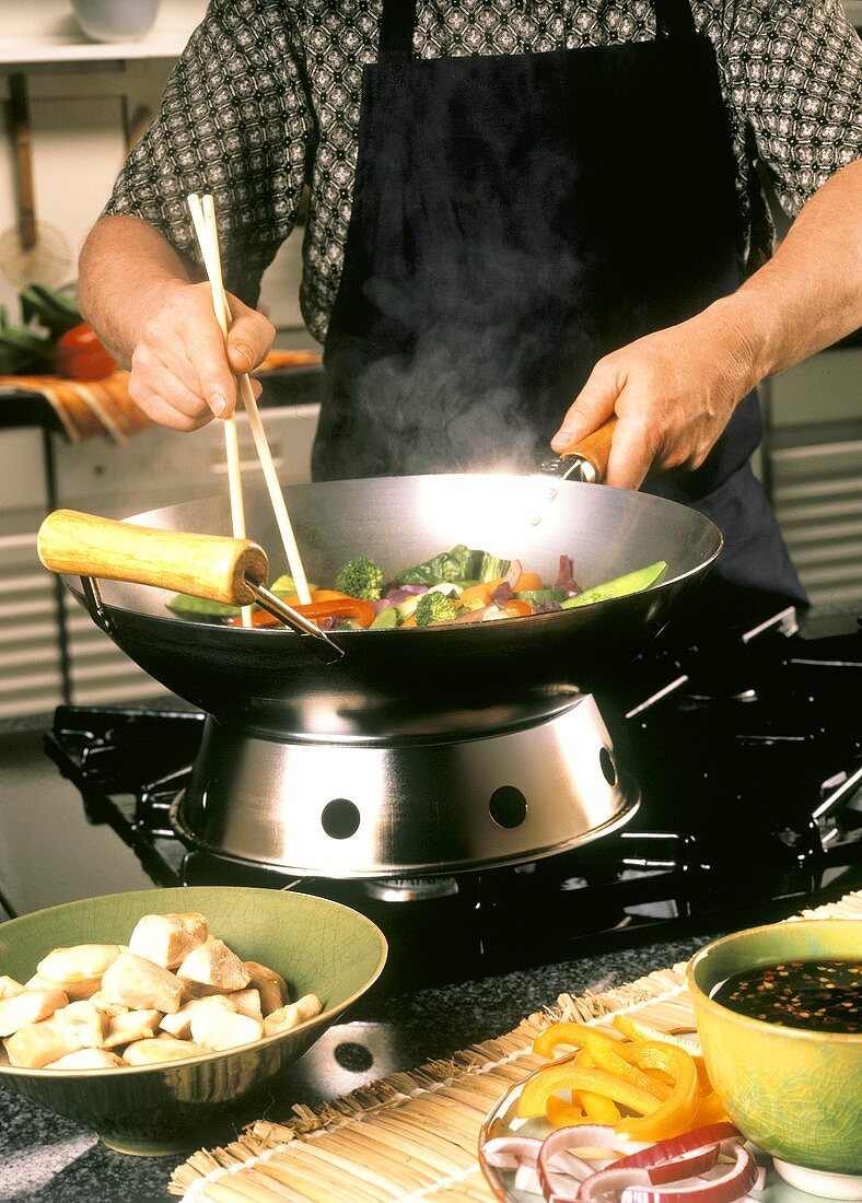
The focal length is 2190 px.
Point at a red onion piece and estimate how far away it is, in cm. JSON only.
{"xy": [680, 1145], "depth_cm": 92.9}
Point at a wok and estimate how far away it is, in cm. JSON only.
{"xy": [417, 657], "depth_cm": 107.3}
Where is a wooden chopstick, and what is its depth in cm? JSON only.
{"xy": [231, 420], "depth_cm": 130.4}
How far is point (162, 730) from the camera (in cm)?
146.3
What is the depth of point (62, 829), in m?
1.329
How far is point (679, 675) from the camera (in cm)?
147.4
